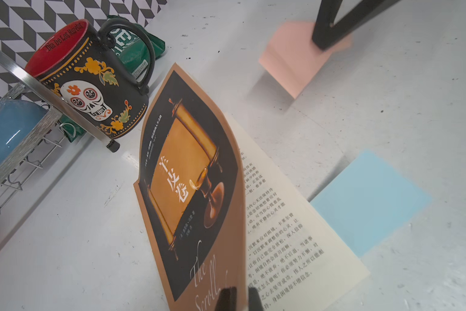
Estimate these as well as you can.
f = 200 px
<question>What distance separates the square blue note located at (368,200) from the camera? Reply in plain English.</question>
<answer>Along the camera's viewing axis, the square blue note located at (368,200) is 16.4 cm out.</answer>
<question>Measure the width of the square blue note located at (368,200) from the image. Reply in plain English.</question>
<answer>The span of the square blue note located at (368,200) from edge to edge is 6.8 cm.</answer>
